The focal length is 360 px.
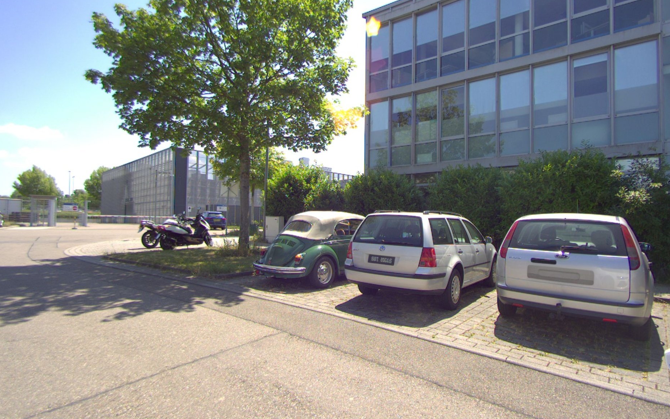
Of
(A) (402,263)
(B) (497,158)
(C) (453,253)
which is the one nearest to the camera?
(A) (402,263)

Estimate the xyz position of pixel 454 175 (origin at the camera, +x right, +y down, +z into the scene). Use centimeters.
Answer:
(402, -111, 1195)

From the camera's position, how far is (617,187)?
25.9 feet

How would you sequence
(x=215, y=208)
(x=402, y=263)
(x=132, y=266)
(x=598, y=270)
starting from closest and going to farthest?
(x=598, y=270) → (x=402, y=263) → (x=132, y=266) → (x=215, y=208)

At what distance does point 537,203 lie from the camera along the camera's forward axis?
30.7ft

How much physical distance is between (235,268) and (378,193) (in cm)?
614

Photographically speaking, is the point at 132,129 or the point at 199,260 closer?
the point at 199,260

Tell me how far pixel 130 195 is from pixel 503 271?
58.5 metres

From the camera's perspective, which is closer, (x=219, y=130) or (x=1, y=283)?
(x=1, y=283)

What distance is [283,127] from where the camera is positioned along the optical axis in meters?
11.1

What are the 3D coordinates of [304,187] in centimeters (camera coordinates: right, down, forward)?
(-133, -91, 1540)

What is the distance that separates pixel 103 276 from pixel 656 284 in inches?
449

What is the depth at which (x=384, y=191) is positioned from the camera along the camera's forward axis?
40.9 feet

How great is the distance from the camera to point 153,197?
46373 millimetres

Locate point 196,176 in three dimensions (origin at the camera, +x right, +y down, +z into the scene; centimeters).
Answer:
(-1741, -391, 4488)

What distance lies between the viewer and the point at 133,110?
953cm

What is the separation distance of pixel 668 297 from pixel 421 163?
10.2 m

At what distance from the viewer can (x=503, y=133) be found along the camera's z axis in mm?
13944

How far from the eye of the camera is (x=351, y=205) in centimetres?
1326

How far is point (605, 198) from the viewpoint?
878cm

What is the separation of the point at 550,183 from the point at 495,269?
580 centimetres

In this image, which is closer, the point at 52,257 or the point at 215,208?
the point at 52,257

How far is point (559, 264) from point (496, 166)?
27.3 feet
